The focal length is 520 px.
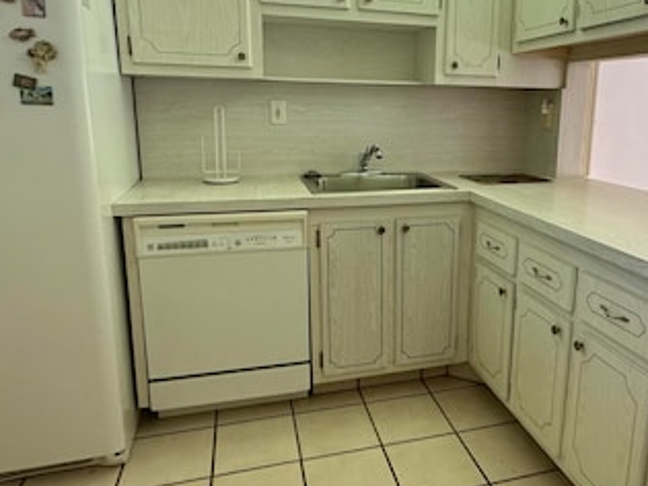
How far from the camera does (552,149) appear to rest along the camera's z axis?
8.38 feet

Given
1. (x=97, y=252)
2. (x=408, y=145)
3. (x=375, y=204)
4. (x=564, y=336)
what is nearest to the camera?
(x=564, y=336)

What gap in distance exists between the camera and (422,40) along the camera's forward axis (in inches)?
99.6

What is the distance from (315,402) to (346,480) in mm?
544

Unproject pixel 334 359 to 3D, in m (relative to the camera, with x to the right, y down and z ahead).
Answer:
(0.07, 0.50, 2.35)

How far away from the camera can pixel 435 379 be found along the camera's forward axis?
253 cm

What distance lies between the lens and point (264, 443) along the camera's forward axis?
84.7 inches

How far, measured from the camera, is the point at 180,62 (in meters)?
2.22

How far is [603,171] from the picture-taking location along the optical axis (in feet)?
8.07

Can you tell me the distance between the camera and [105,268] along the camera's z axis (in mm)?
1904

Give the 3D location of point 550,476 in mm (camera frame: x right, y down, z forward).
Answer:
(827, 837, 1809)

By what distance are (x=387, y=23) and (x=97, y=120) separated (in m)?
1.27

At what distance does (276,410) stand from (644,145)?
2.07 metres

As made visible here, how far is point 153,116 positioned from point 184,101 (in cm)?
15

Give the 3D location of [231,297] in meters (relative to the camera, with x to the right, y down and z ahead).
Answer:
(-0.34, 0.21, 2.19)

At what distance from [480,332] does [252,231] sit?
1.07m

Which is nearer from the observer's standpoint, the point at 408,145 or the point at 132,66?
the point at 132,66

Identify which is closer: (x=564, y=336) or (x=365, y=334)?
(x=564, y=336)

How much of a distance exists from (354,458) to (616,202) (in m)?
1.39

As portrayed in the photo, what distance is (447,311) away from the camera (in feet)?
7.71

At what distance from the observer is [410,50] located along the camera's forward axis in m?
2.65

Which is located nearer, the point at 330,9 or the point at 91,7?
the point at 91,7

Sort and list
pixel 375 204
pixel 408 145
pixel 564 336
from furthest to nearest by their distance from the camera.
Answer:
1. pixel 408 145
2. pixel 375 204
3. pixel 564 336
